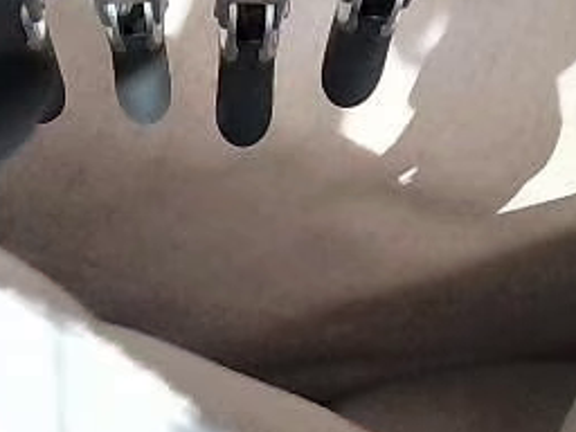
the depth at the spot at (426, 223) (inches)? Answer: 15.6in
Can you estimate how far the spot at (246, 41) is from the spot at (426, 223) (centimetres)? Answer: 23.3cm
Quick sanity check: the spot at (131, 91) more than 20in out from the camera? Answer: no
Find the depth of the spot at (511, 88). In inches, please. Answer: 15.0in
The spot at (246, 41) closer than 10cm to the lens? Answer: no
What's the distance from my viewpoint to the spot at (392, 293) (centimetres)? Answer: 40.4cm
